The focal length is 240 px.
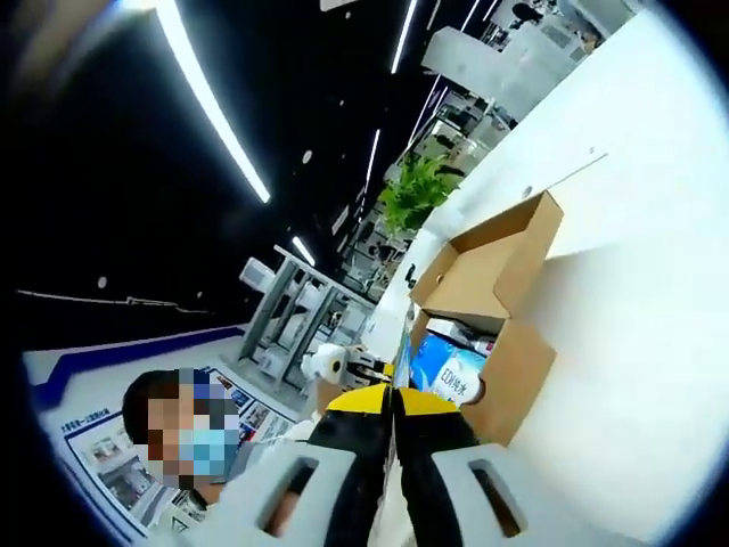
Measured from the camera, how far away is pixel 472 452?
5.6cm

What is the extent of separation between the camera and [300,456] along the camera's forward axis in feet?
0.170

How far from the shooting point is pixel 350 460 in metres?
0.052
